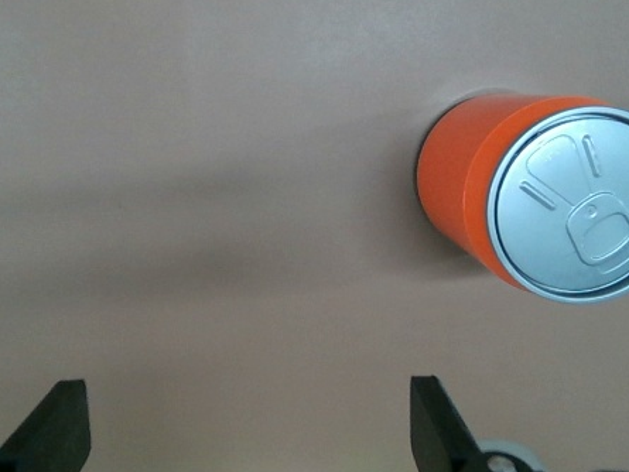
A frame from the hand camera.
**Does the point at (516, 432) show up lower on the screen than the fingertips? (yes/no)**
Yes

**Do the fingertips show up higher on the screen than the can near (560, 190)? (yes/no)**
No

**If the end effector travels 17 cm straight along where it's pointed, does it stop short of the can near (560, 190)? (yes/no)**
Yes

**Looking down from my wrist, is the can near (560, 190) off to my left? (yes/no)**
No

